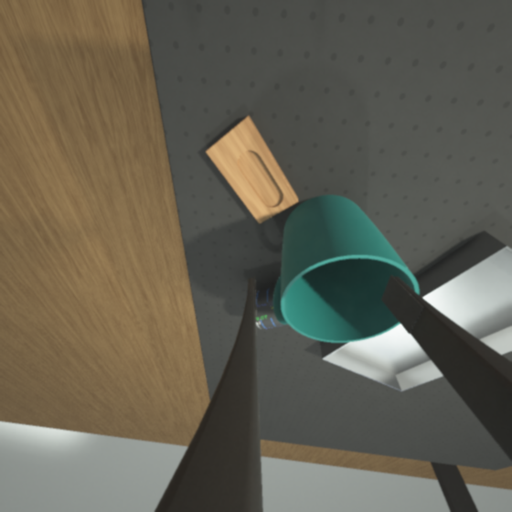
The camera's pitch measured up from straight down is 37°.
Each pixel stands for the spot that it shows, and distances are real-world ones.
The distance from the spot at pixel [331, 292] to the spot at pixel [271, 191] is 0.128 metres.
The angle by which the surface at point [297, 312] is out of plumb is 1°.
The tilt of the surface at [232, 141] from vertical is 90°.
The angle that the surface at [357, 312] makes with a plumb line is 1°.
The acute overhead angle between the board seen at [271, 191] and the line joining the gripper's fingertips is 54°.
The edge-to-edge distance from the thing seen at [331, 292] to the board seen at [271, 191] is 0.007 metres.
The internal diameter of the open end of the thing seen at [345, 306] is 0.095 metres.
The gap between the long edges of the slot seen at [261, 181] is 0.024 metres.
